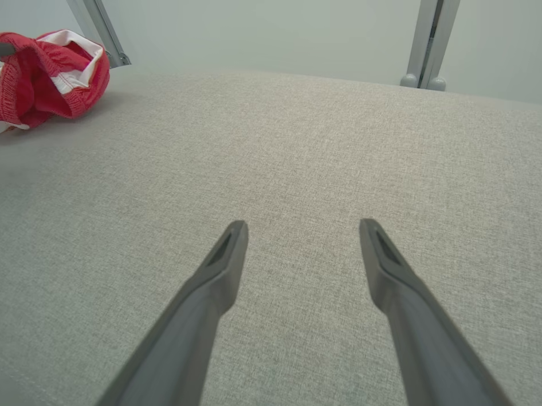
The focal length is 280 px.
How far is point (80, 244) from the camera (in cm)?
25.1
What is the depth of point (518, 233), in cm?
21.8
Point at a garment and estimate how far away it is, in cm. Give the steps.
Location: (50, 79)
Endpoints: (6, 32), (26, 129)
Span in the image = √((26 − 6)² + (129 − 32)²) = 99 px
Physical span ≈ 12.7 cm
Distance from the camera = focal length × physical span ÷ span in the image = 280 × 12.7 ÷ 99 = 35.9 cm
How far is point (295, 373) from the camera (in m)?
0.175
